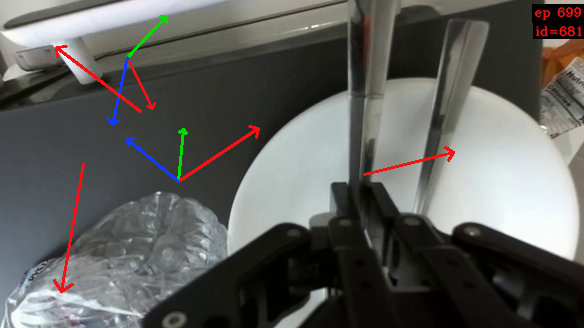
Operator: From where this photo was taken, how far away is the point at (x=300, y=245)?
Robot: 116 mm
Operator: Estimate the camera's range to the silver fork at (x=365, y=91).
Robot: 145 mm
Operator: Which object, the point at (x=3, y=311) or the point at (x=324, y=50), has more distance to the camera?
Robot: The point at (x=3, y=311)
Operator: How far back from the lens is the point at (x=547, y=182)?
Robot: 165 mm
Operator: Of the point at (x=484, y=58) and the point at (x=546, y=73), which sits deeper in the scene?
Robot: The point at (x=546, y=73)
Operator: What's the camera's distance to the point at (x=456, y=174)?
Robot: 173 mm
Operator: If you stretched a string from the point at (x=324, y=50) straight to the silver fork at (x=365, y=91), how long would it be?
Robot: 36 mm
